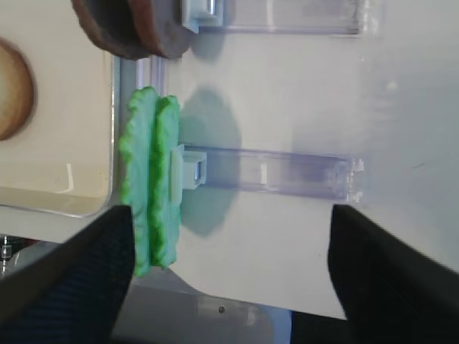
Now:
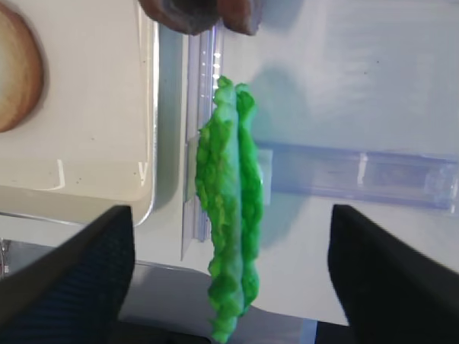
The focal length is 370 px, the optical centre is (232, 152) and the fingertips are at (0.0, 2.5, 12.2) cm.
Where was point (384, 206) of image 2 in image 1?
[298, 198]
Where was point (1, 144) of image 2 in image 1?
out of view
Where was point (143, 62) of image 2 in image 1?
[108, 85]
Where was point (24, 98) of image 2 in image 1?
[16, 113]
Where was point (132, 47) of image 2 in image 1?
[99, 75]
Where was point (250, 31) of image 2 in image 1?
[167, 55]
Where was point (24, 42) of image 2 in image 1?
[20, 71]
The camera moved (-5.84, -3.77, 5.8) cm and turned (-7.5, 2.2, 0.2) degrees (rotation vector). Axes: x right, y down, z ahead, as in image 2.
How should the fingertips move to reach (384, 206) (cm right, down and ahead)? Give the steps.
Same point in image 1: (298, 198)
Lens distortion: small
Corrected for the turn = (298, 198) rotated by (7.5, -2.2, -0.2) degrees = (283, 149)
Parallax in x = 283 - 384 = -101 px
Pixels from centre = 283 - 232 = 51 px
Depth = (focal length * move right - pixels from centre * move ahead) / parallax = (370 * (-5.84) - 51 * 5.8) / (-101) = (-2160.8 - 295.8) / (-101) = -2456.6 / (-101) = 24.3 cm
Right of the camera = (x - centre x) * depth / focal length = (384 - 232) * 24.3 / 370 = 10.0 cm
Down from the camera = (y - centre y) * depth / focal length = (206 - 152) * 24.3 / 370 = 3.5 cm
Offset = (right, down, depth) - fingertips = (10.0, 3.5, 24.3) - (0.0, 2.5, 12.2) = (10.0, 1.0, 12.1) cm
Between the fingers? no
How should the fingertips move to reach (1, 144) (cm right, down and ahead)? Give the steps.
Same point in image 1: out of view, so can't triangulate
Estimated depth: about 27.2 cm
Right of the camera: about -16.7 cm
Down from the camera: about -0.6 cm
Offset = (right, down, depth) - fingertips = (-16.7, -0.6, 27.2) - (0.0, 2.5, 12.2) = (-16.7, -3.1, 15.0) cm
Between the fingers? no
